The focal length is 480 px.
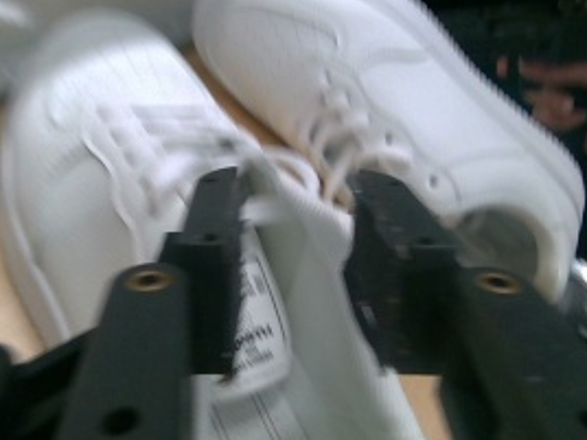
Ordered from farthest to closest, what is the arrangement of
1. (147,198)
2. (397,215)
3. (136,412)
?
(147,198)
(397,215)
(136,412)

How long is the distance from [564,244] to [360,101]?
134 mm

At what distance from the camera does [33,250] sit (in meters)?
0.167

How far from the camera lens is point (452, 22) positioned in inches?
14.00

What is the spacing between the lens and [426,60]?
26.2cm

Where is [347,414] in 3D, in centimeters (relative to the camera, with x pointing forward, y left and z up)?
(17.0, -1.9, -6.9)

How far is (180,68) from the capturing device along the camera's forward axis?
8.87 inches

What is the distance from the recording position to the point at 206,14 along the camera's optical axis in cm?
27.9

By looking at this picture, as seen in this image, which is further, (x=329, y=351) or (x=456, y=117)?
(x=456, y=117)

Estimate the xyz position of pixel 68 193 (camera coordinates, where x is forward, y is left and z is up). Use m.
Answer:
(0.160, 0.078, 0.009)

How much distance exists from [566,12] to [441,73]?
0.136 m

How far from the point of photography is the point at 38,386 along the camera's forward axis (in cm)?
6.4

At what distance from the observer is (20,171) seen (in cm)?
17.7

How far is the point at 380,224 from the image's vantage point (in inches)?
3.71

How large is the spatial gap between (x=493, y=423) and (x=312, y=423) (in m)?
0.124

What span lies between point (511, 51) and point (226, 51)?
205 millimetres

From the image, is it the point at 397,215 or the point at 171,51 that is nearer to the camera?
the point at 397,215

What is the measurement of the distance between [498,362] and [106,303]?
55mm

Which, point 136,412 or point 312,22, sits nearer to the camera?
point 136,412

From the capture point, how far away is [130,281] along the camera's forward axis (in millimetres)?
75

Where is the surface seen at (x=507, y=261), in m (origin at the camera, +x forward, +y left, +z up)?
(0.291, -0.127, -0.025)

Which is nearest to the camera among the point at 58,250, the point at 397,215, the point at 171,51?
the point at 397,215
